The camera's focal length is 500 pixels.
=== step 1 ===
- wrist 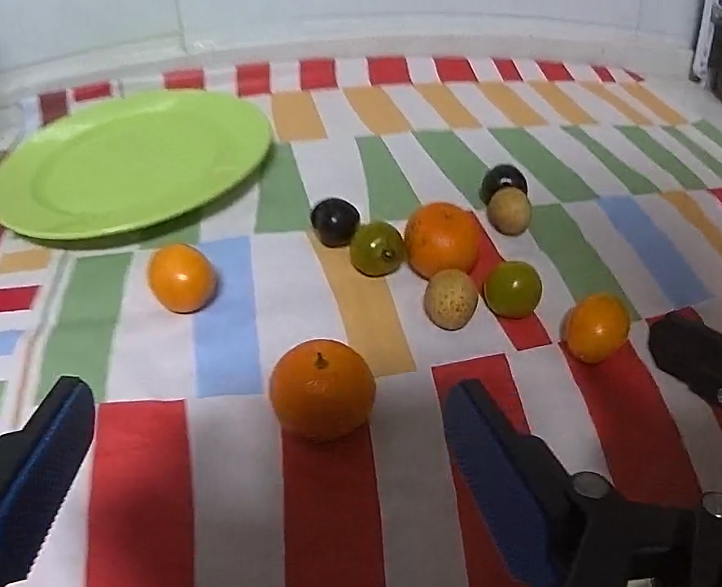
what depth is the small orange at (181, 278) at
Depth: 224 millimetres.
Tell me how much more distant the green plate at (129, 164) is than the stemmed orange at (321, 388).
by 160 millimetres
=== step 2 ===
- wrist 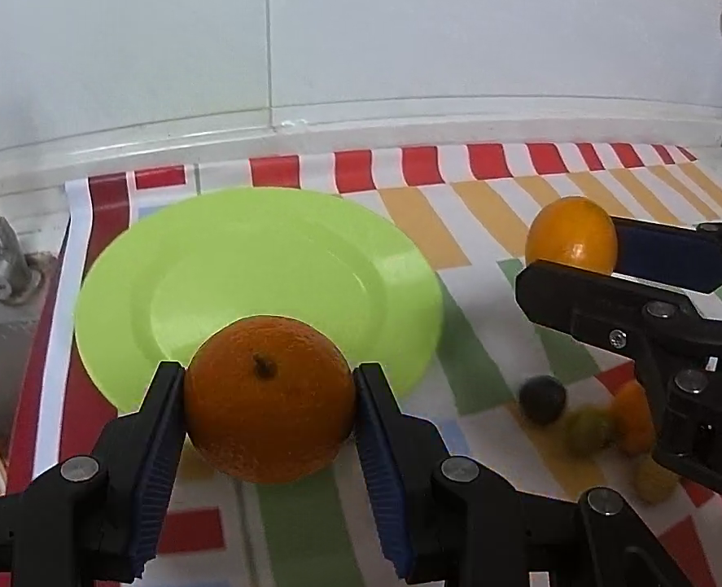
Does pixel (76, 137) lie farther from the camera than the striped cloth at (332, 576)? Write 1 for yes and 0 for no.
1
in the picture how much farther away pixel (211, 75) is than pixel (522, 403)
by 94 millimetres
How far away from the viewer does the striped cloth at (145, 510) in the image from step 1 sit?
That's 163 millimetres.
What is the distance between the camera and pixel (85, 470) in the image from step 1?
Maybe 171 millimetres.
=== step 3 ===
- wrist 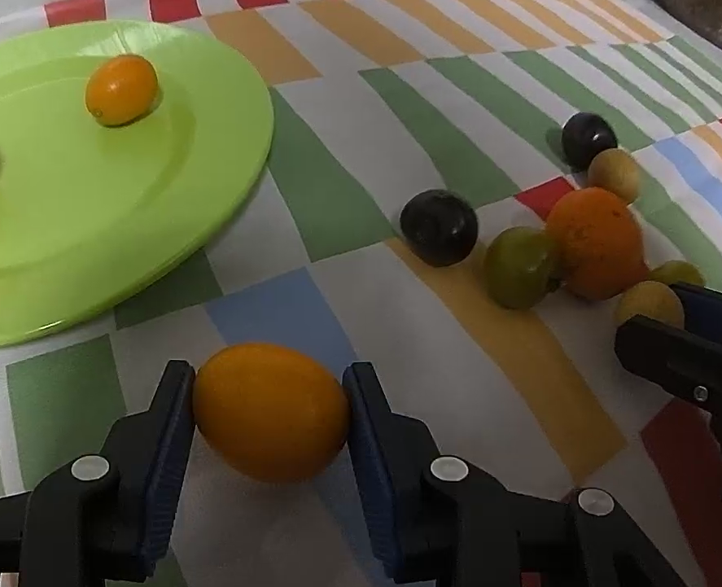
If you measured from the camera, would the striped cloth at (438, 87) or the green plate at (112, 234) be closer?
The nearer one is the green plate.
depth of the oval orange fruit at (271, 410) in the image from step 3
The camera is 98 millimetres from the oval orange fruit at (271, 410) in the image from step 3.
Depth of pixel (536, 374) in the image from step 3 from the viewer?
It's about 160 millimetres away.
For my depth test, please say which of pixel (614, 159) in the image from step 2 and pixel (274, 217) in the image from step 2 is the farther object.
Pixel (614, 159) in the image from step 2 is more distant.
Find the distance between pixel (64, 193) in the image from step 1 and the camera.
The camera is 306 millimetres from pixel (64, 193) in the image from step 1.
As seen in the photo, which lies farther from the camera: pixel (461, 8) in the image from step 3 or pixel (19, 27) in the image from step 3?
Pixel (461, 8) in the image from step 3.
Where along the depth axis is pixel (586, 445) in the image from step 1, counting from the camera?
Roughly 193 millimetres.
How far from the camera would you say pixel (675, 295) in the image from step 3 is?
I'd estimate 151 millimetres.
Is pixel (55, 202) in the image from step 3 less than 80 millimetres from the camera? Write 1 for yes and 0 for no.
0
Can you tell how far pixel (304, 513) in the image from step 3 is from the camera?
That's 123 millimetres.
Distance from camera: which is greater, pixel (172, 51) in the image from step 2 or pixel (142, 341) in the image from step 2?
Pixel (172, 51) in the image from step 2.
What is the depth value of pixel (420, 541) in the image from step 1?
Approximately 164 millimetres.
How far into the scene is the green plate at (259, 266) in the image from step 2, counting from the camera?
Depth: 327 millimetres.
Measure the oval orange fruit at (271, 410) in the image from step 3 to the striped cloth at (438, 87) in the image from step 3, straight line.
Looks like 221 millimetres.
